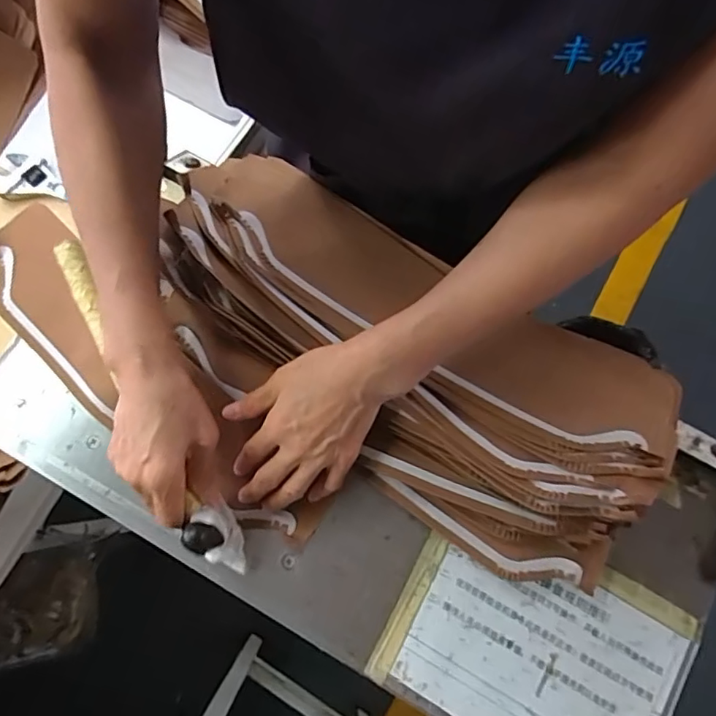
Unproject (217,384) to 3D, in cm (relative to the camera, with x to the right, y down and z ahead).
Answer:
(-11.7, 2.2, 46.0)

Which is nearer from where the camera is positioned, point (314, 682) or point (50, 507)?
point (50, 507)

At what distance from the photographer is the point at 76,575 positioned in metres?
0.892

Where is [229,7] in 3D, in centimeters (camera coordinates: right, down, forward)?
(-7.0, -19.0, 30.1)

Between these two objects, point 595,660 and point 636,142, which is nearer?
point 636,142

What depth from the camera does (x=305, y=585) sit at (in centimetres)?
45.8

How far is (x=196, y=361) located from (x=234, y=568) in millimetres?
170

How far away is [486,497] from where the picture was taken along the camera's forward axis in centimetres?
43.1

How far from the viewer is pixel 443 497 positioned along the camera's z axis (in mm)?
448

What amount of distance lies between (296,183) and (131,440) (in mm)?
274

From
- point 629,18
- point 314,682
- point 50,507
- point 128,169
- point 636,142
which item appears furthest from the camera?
point 314,682

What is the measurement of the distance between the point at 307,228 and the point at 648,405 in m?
0.334

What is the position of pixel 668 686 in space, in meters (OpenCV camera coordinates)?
(0.250, 0.264, 0.446)

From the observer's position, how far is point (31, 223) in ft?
1.755

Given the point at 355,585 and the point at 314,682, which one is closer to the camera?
the point at 355,585

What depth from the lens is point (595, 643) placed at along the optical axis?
451mm

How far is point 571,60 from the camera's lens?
26.0cm

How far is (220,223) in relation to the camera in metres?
0.465

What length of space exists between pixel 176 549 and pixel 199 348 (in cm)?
16.9

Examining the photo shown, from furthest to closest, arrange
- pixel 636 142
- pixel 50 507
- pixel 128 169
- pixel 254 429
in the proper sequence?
pixel 50 507
pixel 254 429
pixel 128 169
pixel 636 142

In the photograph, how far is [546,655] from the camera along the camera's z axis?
17.62 inches

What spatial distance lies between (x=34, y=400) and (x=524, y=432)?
0.417 metres

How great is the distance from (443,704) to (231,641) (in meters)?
0.925
